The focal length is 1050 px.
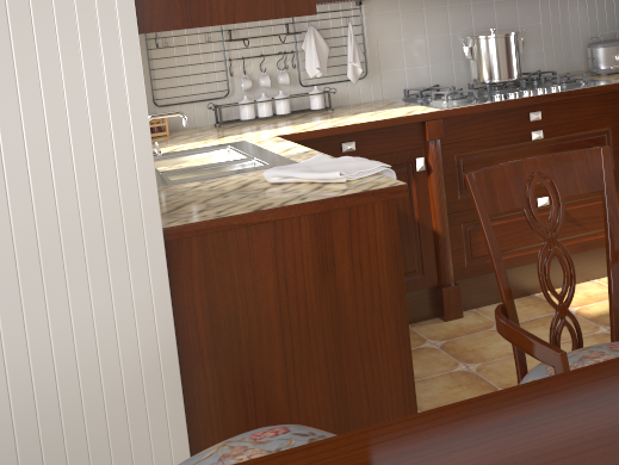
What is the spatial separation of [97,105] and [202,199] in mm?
556

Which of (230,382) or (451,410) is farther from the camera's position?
(230,382)

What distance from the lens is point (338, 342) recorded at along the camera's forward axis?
266 centimetres

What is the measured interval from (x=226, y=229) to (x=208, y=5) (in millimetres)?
523

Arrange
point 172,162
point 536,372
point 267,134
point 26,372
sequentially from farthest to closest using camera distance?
point 267,134 → point 172,162 → point 26,372 → point 536,372

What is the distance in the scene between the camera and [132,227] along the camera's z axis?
236cm

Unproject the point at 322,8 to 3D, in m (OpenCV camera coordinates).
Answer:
(0.05, -0.93, 4.38)

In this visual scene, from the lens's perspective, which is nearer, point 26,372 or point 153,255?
point 26,372

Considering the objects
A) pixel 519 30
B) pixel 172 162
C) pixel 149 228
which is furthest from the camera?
pixel 519 30

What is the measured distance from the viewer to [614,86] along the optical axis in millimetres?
4164

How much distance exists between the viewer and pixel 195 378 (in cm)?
257

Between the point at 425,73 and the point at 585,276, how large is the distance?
111 centimetres

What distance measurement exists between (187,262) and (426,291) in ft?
5.87

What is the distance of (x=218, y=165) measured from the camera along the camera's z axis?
327cm

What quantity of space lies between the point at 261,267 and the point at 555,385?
1216 millimetres

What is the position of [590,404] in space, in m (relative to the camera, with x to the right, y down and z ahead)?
(0.36, 0.22, 1.37)

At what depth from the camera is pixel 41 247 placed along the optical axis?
2.19 metres

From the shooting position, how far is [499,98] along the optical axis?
160 inches

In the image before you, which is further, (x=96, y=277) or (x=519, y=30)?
(x=519, y=30)

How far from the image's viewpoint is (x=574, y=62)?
15.7 ft

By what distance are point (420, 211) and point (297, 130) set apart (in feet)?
1.92

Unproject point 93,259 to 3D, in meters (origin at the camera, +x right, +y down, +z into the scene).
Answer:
(-0.44, 0.05, 2.29)

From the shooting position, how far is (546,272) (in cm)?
207
